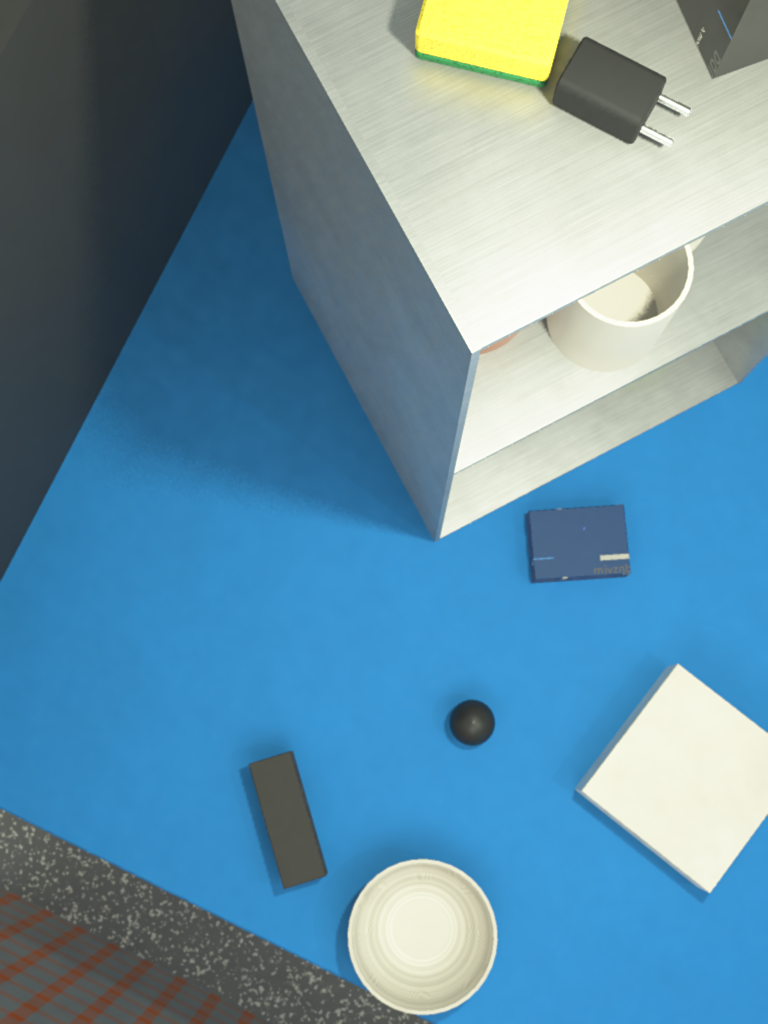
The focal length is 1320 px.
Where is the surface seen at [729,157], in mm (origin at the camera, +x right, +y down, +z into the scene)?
(176, -181, 671)

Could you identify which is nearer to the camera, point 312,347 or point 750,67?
point 750,67

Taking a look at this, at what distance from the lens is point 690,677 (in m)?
1.20

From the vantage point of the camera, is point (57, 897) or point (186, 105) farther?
point (57, 897)

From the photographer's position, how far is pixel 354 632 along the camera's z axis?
1261mm

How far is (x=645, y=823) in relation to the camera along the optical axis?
117.9cm

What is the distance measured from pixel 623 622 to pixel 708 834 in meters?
0.21

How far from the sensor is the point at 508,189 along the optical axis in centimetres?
66.9

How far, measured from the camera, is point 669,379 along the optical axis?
4.251 ft

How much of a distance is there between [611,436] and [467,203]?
25.55 inches

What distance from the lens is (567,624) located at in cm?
126.0

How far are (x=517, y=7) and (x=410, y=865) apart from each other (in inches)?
30.59

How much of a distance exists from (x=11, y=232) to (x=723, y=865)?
802 millimetres

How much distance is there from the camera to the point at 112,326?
1255 mm

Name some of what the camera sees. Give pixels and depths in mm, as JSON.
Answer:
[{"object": "block", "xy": [288, 819], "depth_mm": 1196}, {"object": "bowl", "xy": [422, 937], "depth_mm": 1208}]

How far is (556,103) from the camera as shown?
2.201ft

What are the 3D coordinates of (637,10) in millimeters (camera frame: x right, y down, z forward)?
(132, -261, 686)

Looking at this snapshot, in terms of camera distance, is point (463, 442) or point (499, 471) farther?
point (499, 471)
